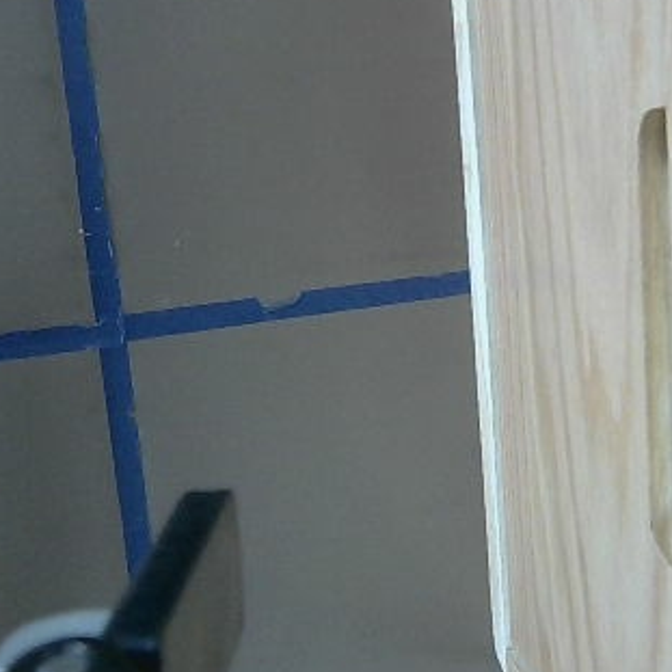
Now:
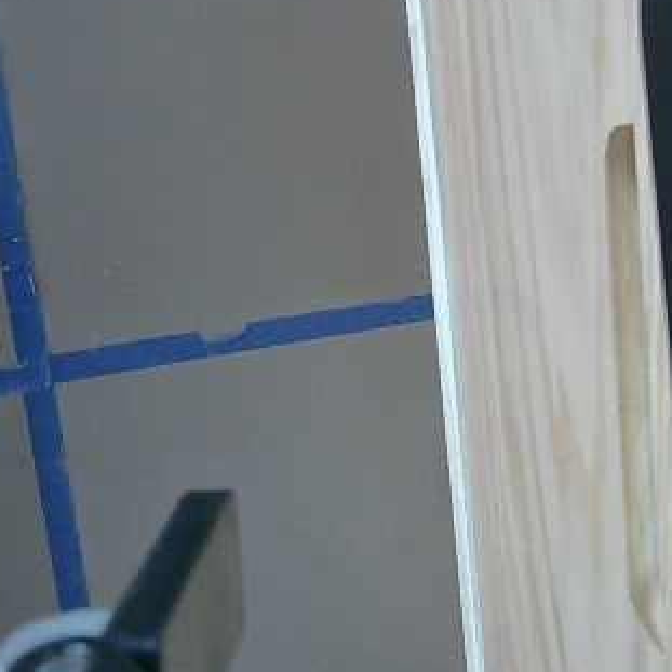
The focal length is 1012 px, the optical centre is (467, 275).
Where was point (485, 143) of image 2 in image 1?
[525, 129]
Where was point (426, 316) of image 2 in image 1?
[461, 290]
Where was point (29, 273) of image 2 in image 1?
[107, 239]
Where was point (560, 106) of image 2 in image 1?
[598, 94]
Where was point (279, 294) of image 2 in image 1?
[330, 266]
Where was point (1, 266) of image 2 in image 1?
[83, 233]
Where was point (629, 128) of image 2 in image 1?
[662, 111]
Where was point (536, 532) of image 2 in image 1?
[564, 481]
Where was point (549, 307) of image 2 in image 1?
[583, 274]
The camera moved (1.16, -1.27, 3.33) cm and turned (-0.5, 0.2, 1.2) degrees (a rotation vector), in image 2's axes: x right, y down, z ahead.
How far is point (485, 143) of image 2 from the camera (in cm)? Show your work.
Same point in image 1: (525, 129)
Lens distortion: small
Without the rotation = (525, 129) rotated by (0.5, -0.2, -1.2) degrees = (518, 119)
Disparity in x = 518 - 485 = 33 px
Pixels from centre = 518 - 467 = 51 px
Depth = (focal length × move right - pixels from centre × move ahead) / disparity = (1012 × 1.16 - 51 × 3.33) / 33 = (1173.92 - 169.83) / 33 = 1004.09 / 33 = 30.4 cm
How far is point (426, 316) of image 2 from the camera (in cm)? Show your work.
Same point in image 1: (461, 290)
Lens distortion: small
Without the rotation = (461, 290) rotated by (0.5, -0.2, -1.2) degrees = (458, 281)
Disparity in y = 281 - 316 = -35 px
Pixels from centre = 281 - 275 = 6 px
Depth = (focal length × move down - pixels from centre × move ahead) / disparity = (1012 × (-1.27) - 6 × 3.33) / (-35) = (-1285.24 - 19.98) / (-35) = -1305.22 / (-35) = 37.3 cm
